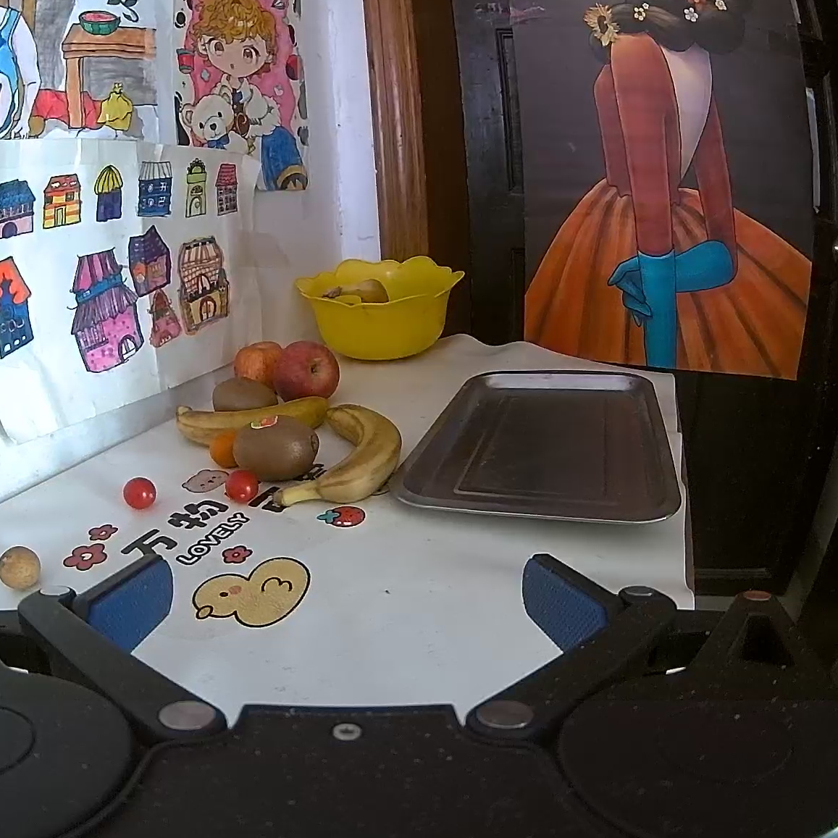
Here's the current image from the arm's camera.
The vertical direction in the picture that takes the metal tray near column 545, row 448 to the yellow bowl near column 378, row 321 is up.
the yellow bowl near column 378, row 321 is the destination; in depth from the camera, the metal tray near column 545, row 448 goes farther
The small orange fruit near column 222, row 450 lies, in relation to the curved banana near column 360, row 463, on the left side of it in the image.
